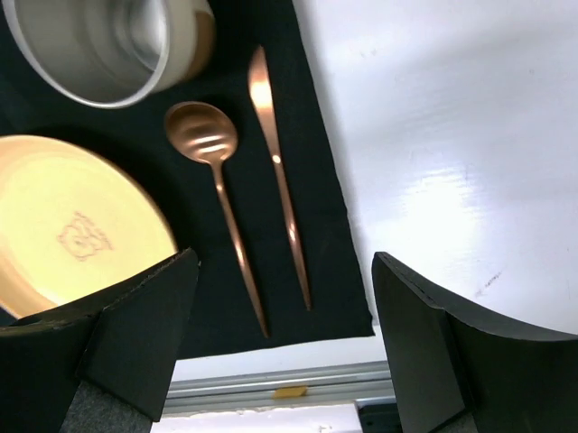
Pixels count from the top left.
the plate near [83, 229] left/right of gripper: left
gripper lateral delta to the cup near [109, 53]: left by 0.110 m
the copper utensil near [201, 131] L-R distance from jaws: left by 0.061 m
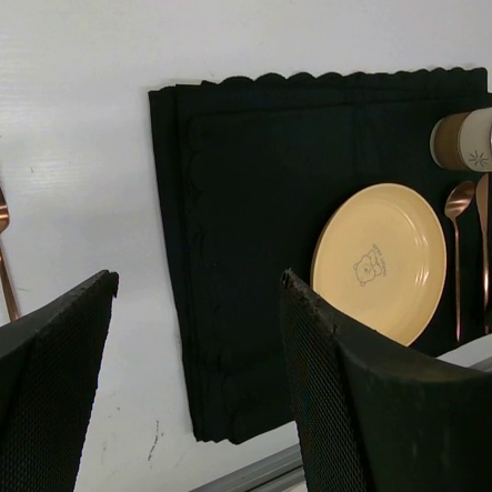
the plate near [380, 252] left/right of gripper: right
